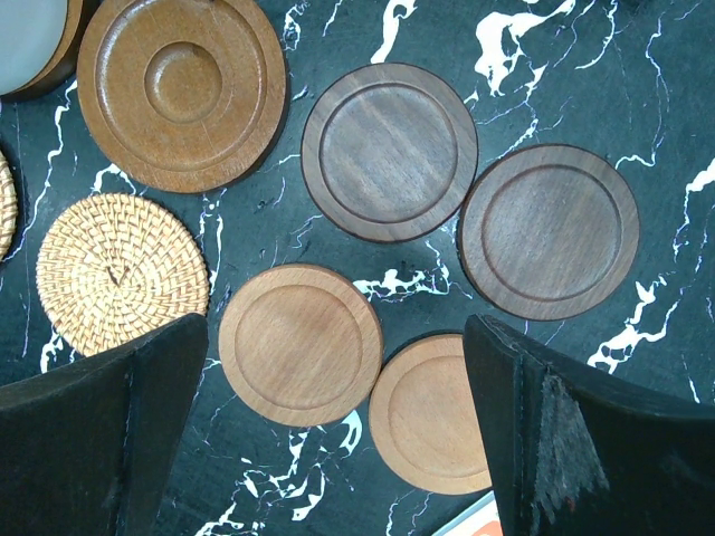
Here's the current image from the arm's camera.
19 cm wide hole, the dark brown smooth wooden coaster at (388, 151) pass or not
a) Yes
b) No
a
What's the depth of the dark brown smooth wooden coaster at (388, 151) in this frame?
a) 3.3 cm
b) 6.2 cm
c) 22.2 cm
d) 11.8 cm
c
